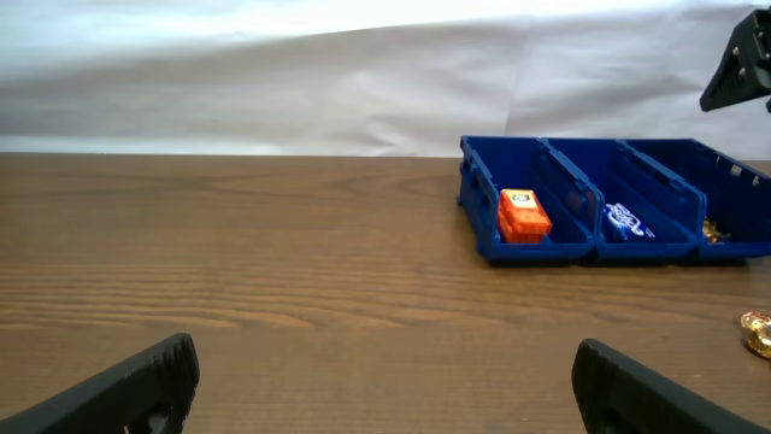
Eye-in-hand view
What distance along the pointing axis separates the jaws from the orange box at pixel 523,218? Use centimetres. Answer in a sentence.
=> Along the tool axis, the orange box at pixel 523,218 sits beyond the tool tip by 28 centimetres.
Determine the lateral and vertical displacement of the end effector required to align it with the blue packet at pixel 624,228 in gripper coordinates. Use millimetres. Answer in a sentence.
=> The sideways and vertical offset from the gripper's axis to the blue packet at pixel 624,228 is 230 millimetres right and 110 millimetres down.
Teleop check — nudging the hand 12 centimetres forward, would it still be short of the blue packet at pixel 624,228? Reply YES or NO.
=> YES.
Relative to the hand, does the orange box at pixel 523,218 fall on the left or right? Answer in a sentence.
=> To center on the orange box at pixel 523,218, the arm must translate right.
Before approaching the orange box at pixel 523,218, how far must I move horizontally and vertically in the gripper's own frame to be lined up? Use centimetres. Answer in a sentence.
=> In the gripper's frame, pointing the fingers straight at the orange box at pixel 523,218 calls for a shift of 13 centimetres right and 10 centimetres down.
